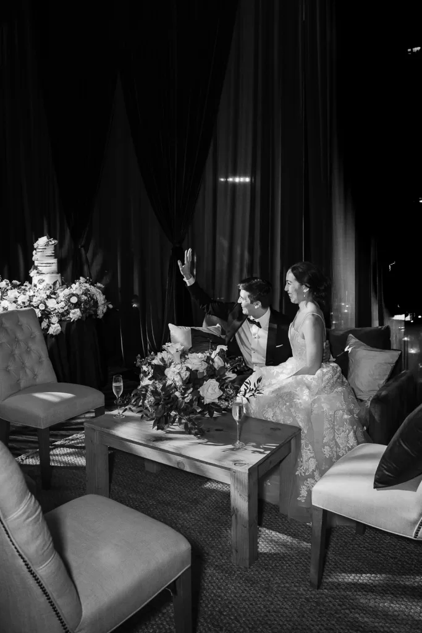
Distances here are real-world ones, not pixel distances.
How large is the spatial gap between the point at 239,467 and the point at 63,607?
100 centimetres

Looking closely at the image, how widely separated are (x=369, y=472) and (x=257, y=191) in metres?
3.14

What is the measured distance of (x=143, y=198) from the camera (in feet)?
19.4

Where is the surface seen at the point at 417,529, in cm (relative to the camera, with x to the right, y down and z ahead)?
(73, 75, 179)

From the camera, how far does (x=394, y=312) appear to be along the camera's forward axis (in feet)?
12.6

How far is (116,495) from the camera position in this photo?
2916 millimetres

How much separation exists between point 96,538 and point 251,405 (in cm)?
156

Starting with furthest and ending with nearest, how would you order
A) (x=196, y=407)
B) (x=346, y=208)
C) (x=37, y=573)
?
(x=346, y=208), (x=196, y=407), (x=37, y=573)

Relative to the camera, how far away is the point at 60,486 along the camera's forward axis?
3.06 m

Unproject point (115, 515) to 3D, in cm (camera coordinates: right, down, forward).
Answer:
(-32, 67, 171)

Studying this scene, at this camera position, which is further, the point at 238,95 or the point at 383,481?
the point at 238,95

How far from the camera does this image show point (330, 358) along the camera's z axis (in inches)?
128

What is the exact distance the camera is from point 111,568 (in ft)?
4.76

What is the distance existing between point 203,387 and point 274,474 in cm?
70

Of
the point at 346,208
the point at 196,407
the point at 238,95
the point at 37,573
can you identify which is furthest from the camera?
the point at 238,95

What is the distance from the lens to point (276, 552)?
7.67ft

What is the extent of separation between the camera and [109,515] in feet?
5.58

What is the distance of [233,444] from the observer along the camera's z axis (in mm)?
2383

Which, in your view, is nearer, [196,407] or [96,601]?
[96,601]

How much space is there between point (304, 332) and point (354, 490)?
126 centimetres

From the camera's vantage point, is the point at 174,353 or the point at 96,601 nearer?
the point at 96,601

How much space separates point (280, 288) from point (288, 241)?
0.42 metres

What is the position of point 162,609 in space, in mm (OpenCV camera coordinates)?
(-190, 1142, 1969)
